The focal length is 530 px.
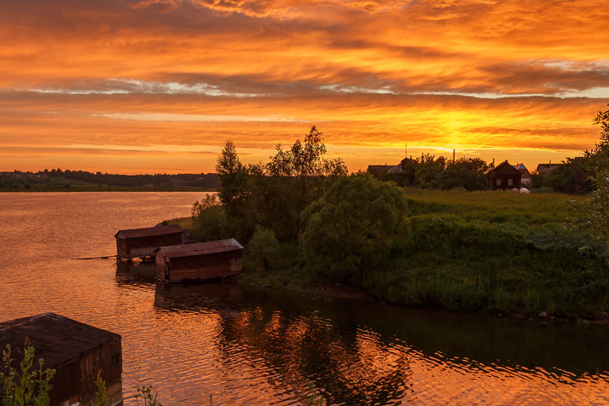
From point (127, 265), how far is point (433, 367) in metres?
51.3

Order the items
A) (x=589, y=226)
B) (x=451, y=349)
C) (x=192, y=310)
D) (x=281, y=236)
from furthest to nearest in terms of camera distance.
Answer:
1. (x=281, y=236)
2. (x=192, y=310)
3. (x=451, y=349)
4. (x=589, y=226)

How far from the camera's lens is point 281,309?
2000 inches

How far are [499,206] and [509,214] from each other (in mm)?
6308

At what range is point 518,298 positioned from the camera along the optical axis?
49.8 meters

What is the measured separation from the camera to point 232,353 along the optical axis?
3619cm

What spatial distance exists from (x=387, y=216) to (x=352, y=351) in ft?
71.3

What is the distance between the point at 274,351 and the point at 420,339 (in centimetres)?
1195

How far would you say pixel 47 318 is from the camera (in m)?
22.8

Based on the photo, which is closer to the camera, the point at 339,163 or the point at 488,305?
the point at 488,305

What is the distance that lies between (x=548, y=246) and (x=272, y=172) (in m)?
38.4

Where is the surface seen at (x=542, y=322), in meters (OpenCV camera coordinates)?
(20.02, 10.03, 47.23)

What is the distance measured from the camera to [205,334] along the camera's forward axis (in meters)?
40.9

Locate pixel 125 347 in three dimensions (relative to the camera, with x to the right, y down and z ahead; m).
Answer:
(-12.41, 9.95, 36.15)

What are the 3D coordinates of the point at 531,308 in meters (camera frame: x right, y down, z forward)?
(19.82, 9.14, 48.88)

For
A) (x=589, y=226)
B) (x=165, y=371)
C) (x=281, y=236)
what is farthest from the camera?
(x=281, y=236)

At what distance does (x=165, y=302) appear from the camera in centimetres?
5220

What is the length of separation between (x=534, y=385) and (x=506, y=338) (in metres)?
10.5

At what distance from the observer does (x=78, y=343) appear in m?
21.5

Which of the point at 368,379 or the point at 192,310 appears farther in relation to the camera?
the point at 192,310

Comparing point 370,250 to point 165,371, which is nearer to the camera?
point 165,371

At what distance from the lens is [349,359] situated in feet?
118

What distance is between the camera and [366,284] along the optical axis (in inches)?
2204
